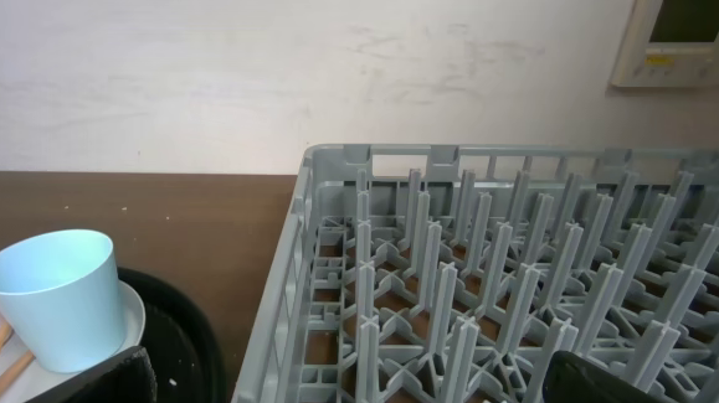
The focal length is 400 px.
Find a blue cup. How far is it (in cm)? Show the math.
Location: (63, 261)
Edges: (42, 235), (64, 372)
Size in the image = √((64 − 42)² + (372 − 235)²) = 139 px
Actual size ≈ 10.1 cm
Distance from the camera = focal length × actual size / size in the image = 400 × 10.1 / 139 = 29.1 cm
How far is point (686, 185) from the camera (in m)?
0.389
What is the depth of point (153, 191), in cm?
58.4
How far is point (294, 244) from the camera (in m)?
0.278
